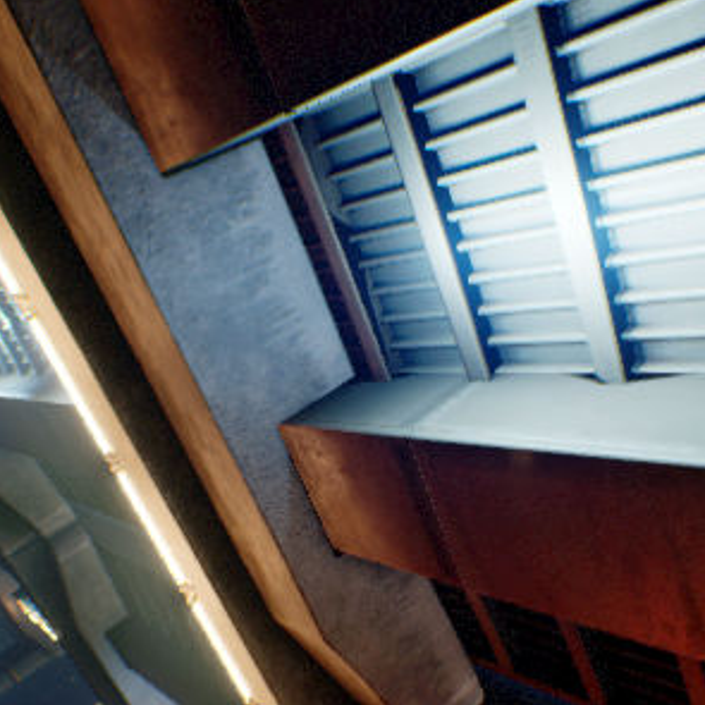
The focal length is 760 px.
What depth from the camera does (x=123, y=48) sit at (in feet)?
29.2

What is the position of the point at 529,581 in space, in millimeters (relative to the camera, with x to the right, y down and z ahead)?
(1878, 2453, 7752)

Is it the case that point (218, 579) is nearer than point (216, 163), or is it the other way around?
point (216, 163)

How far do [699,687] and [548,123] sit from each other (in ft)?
21.7

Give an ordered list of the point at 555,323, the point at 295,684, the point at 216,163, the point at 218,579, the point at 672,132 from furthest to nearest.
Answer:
the point at 295,684 → the point at 218,579 → the point at 216,163 → the point at 555,323 → the point at 672,132

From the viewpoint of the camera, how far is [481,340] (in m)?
8.84

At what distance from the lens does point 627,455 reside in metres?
6.12

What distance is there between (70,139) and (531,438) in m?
5.88

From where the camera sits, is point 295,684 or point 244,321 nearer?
point 244,321

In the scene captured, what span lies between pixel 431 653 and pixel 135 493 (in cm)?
535

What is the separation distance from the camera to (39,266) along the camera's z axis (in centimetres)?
986

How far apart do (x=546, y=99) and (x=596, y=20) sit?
65cm

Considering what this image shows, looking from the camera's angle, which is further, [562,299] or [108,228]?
[108,228]

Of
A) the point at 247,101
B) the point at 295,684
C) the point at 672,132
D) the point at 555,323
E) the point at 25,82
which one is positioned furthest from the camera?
the point at 295,684

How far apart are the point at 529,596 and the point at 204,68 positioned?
20.4ft

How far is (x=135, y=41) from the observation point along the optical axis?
867 centimetres

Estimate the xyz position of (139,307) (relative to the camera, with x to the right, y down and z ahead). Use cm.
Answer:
(-259, -46, 966)

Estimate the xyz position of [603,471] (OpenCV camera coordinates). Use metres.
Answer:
(2.12, 1.04, 6.34)

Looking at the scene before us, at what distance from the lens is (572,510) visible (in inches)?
268

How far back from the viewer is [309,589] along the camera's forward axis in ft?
34.0

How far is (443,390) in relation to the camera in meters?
9.10

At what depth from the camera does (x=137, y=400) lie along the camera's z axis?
10506 mm

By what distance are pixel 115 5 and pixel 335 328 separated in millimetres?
4405
